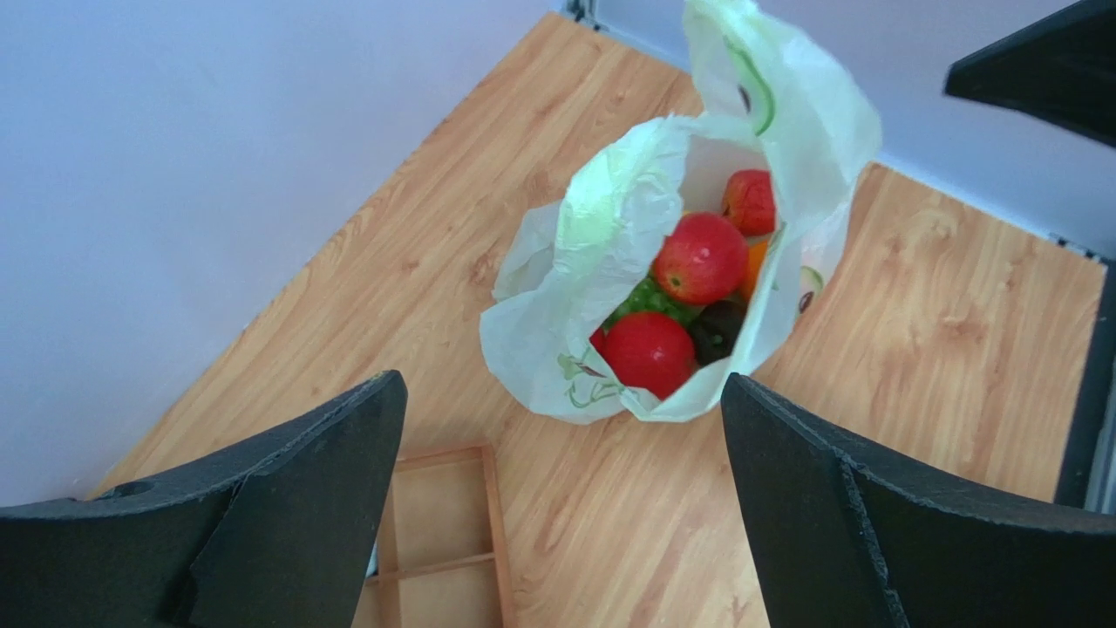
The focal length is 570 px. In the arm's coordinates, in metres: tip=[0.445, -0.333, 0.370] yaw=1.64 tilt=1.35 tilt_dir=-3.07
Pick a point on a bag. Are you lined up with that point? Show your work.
Bag: pixel (788, 123)
Going straight down, the gripper lands at: (563, 540)
Gap right in the image ≈ 0.122 m
Gap up in the image ≈ 0.187 m
Image right, in the arm's axes = (cos(yaw), sin(yaw)) = (cos(1.64), sin(1.64)) = (-0.069, 0.998)
Image up, in the arm's axes = (-sin(yaw), cos(yaw)) = (-0.998, -0.069)
Move = gap right × image right + gap up × image up = 0.122 × (-0.069, 0.998) + 0.187 × (-0.998, -0.069) = (-0.195, 0.109) m
New position = tip + move = (0.445, -0.333) + (-0.195, 0.109) = (0.250, -0.224) m
Length of the move = √((-0.195)² + 0.109²) = 0.223 m
Lined up (within 0.02 m)? 0.223 ≥ 0.02, so no
